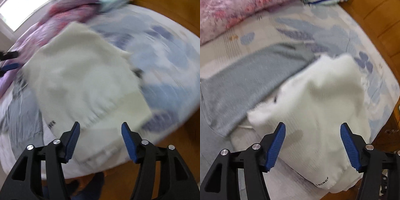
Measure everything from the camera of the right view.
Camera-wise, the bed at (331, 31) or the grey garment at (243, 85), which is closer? The grey garment
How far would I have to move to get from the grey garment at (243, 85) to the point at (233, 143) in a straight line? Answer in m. 0.196 m
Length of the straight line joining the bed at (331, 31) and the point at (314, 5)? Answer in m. 0.264 m
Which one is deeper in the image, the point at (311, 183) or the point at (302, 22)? The point at (302, 22)
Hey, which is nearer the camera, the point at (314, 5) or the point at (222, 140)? The point at (222, 140)
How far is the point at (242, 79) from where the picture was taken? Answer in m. 0.358 m
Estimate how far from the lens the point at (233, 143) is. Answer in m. 0.313 m
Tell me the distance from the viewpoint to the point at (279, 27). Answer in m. 0.462 m
